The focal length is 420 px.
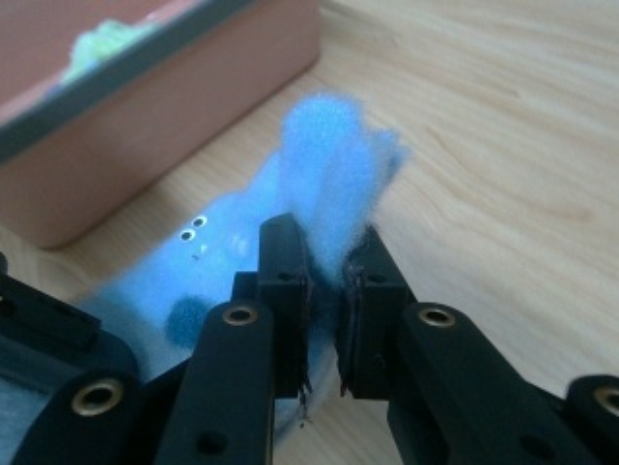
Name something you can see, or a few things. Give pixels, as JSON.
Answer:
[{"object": "glove", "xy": [337, 155]}]

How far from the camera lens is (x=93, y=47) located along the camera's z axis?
0.266m

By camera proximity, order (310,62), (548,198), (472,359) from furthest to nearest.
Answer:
(310,62)
(548,198)
(472,359)

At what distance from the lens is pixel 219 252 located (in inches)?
4.40

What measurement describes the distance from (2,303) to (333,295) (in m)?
0.064

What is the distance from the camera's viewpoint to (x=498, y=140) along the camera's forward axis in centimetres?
25.6

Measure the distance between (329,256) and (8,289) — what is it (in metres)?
0.061

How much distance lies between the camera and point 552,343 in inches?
7.49

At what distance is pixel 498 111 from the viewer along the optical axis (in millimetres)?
269

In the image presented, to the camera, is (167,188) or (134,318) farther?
(167,188)

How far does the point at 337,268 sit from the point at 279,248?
13 mm

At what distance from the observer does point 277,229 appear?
0.092 m

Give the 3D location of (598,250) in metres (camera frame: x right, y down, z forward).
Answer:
(0.137, 0.009, 0.212)

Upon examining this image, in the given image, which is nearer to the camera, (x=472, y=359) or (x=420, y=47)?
(x=472, y=359)

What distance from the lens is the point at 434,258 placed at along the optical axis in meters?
0.217

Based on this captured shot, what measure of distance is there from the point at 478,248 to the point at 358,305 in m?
0.160

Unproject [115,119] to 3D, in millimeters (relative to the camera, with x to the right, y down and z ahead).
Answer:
(-102, -59, 212)

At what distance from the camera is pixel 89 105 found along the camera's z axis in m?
0.193
